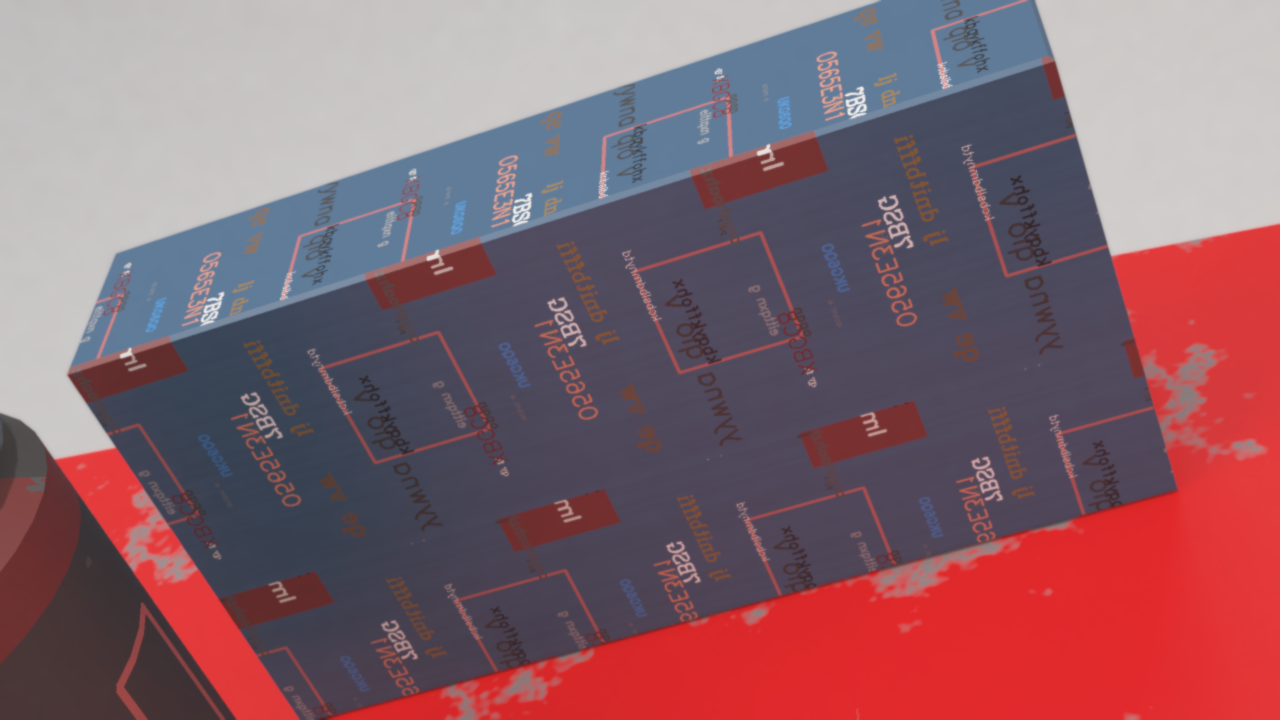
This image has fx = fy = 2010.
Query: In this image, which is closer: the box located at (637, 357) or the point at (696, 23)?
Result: the box located at (637, 357)
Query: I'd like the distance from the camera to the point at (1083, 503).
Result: 358 millimetres
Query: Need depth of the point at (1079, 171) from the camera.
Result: 317 millimetres
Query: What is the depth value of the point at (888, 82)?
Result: 318 millimetres
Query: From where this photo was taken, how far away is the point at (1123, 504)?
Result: 359 millimetres
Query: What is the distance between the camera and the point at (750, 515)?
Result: 360 millimetres
